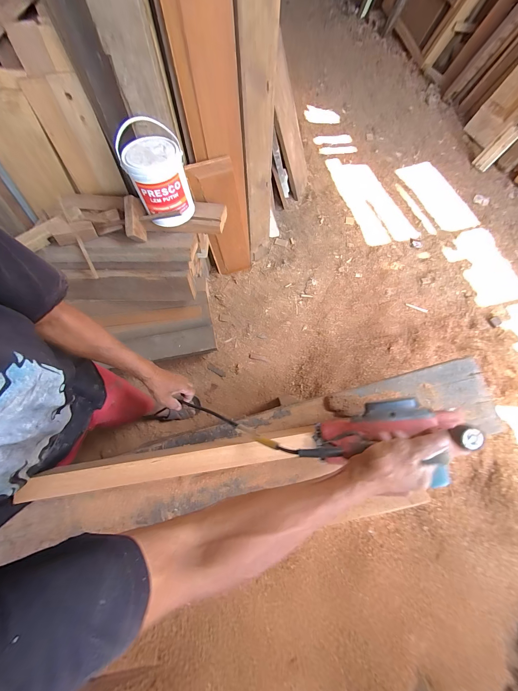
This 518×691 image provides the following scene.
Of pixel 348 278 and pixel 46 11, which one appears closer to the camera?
pixel 46 11

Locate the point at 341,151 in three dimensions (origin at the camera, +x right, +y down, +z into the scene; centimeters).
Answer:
(62.8, -147.3, 189.3)

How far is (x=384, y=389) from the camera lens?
608mm

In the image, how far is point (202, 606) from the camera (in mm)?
644

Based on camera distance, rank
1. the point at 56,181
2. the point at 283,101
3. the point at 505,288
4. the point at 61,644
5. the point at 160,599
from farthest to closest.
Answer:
1. the point at 505,288
2. the point at 283,101
3. the point at 56,181
4. the point at 160,599
5. the point at 61,644

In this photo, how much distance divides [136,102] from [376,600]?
151.3 centimetres

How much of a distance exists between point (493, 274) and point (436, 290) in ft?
1.39

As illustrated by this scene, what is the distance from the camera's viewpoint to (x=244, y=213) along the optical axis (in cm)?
116.2

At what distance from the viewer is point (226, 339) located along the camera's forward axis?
1360mm

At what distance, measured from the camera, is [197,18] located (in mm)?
658

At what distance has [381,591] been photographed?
25.60 inches

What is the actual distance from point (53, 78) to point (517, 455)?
2.09 metres

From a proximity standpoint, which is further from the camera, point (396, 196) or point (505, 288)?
point (396, 196)

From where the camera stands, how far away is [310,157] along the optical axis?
5.786 ft

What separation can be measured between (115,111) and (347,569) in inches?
61.56

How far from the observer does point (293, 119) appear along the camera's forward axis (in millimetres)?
1363

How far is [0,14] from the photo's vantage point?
705mm

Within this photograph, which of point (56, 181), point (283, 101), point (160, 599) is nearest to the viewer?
point (160, 599)

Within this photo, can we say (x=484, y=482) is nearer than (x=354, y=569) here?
No

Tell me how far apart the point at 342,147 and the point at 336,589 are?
2.50 m

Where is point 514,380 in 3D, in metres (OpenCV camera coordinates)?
(1.342, 0.183, 1.304)

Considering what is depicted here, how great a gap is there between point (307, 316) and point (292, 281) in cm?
24.2

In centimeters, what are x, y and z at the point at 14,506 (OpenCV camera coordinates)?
(-47.1, 31.0, 47.9)
